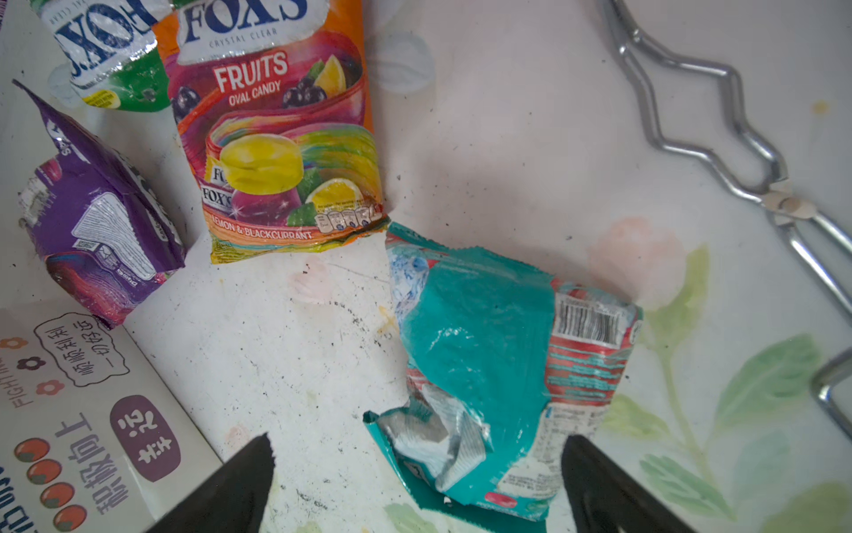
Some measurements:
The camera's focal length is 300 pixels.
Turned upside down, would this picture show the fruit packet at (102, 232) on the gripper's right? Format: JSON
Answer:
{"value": "yes"}
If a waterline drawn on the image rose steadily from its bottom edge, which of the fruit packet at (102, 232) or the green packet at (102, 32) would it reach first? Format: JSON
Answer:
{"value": "the fruit packet"}
